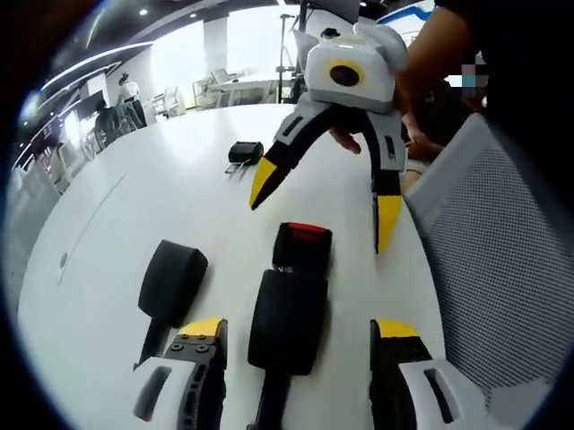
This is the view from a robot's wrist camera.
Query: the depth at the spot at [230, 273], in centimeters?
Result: It's 16.8 centimeters away.
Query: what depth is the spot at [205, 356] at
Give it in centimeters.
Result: Looks like 6.3 centimeters.
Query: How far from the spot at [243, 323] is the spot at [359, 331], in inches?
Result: Just about 3.8 inches.
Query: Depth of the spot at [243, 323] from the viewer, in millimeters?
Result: About 140 millimeters from the camera.
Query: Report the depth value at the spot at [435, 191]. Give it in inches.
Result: The spot at [435, 191] sits about 8.2 inches away.
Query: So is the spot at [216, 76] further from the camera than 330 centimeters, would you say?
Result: no
